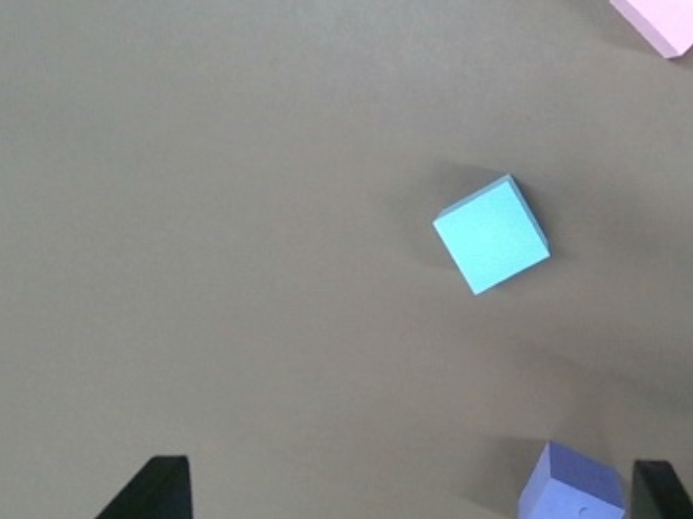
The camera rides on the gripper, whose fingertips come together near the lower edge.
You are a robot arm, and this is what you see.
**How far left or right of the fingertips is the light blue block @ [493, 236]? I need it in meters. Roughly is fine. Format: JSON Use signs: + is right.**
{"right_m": 0.03}

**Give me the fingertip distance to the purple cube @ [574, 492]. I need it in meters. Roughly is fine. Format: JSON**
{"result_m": 0.42}

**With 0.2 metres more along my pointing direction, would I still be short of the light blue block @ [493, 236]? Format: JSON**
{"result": true}

